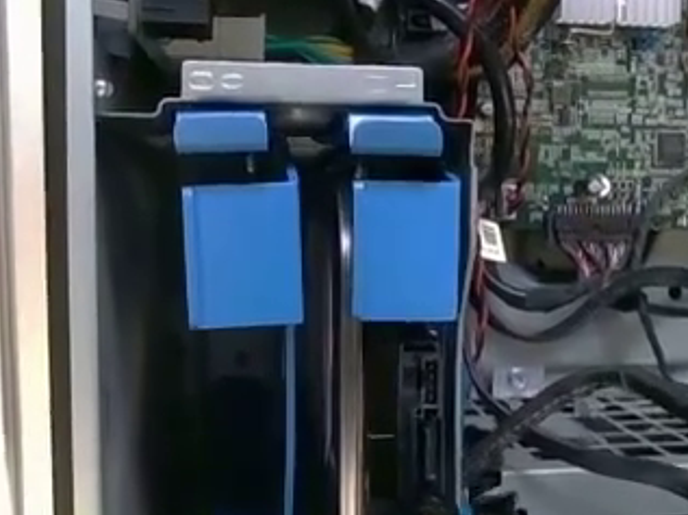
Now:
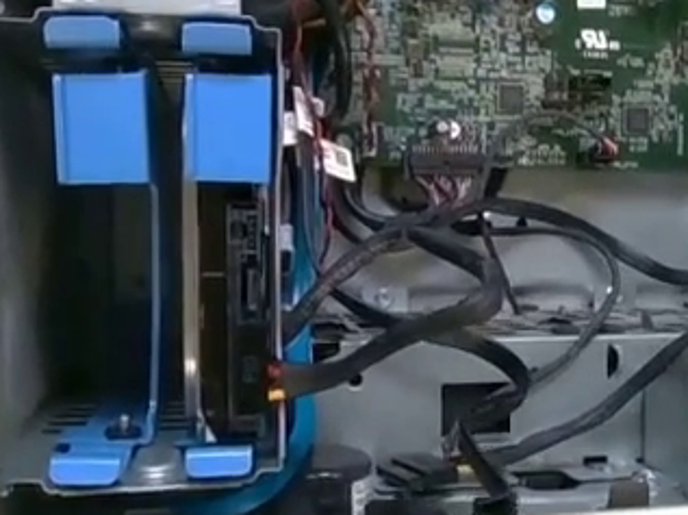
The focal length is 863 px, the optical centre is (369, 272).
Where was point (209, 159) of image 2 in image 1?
[380, 294]
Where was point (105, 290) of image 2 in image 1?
[201, 375]
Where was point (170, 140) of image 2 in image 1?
[322, 256]
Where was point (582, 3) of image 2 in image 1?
out of view
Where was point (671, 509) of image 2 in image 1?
out of view
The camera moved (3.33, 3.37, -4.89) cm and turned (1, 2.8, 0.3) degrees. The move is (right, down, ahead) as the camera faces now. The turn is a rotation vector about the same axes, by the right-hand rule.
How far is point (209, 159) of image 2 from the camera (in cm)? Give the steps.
Match in image 1: (380, 294)
Lens distortion: small
Without the rotation = (380, 294) rotated by (-1, -2.8, -0.3) degrees = (338, 309)
Disparity in y = 309 − 159 = 150 px
Pixels from centre = 309 − 272 = 37 px
Depth = (focal length × move down − pixels from centre × move ahead) / disparity = (863 × 3.37 − 37 × (-4.89)) / 150 = (2908.31 − (-180.93)) / 150 = 3089.24 / 150 = 20.6 cm
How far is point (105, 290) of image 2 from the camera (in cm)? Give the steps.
Match in image 1: (201, 375)
Lens distortion: small
Without the rotation = (201, 375) rotated by (-1, -2.8, -0.3) degrees = (157, 393)
Disparity in y = 393 − 290 = 103 px
Pixels from centre = 393 − 272 = 121 px
Depth = (focal length × move down − pixels from centre × move ahead) / disparity = (863 × 3.37 − 121 × (-4.89)) / 103 = (2908.31 − (-591.69)) / 103 = 3500 / 103 = 34.0 cm
